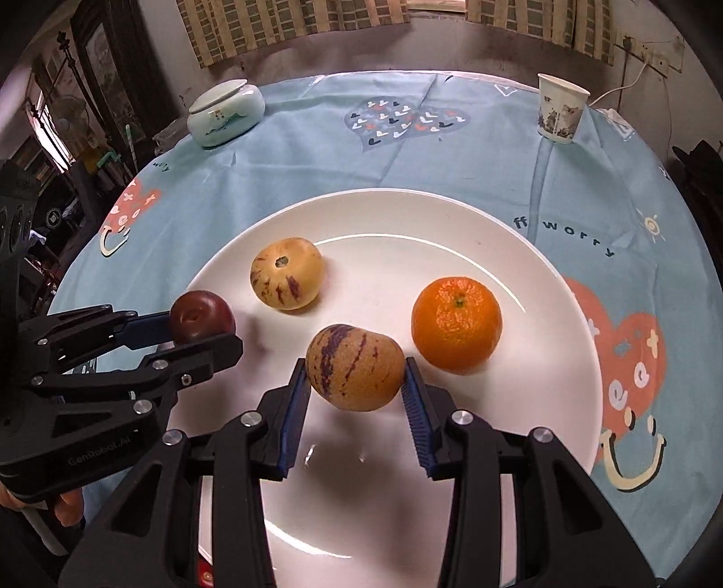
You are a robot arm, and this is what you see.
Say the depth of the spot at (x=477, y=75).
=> approx. 36.0 cm
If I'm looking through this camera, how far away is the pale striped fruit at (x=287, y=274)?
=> approx. 15.2 cm
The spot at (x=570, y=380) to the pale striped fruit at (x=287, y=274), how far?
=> approx. 16.5 cm
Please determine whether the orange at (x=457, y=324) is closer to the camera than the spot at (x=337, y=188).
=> yes
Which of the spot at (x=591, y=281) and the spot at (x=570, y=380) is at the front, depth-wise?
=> the spot at (x=570, y=380)
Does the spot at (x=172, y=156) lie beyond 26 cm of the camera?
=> yes
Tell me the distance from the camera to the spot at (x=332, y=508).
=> approx. 11.3 cm
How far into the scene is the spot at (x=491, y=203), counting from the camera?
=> approx. 20.5 cm
